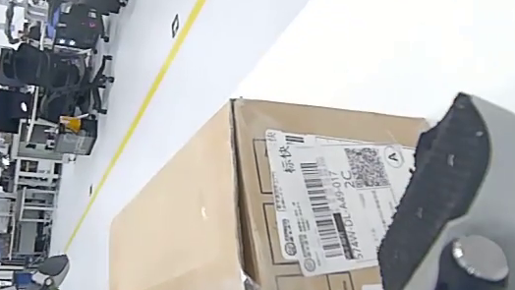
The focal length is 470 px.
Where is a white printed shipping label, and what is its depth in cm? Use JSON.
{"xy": [336, 194], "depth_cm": 27.4}
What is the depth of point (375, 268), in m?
0.261
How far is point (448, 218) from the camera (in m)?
0.080
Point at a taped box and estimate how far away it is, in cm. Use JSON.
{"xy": [245, 280], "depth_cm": 24.4}
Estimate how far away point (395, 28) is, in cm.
38.2
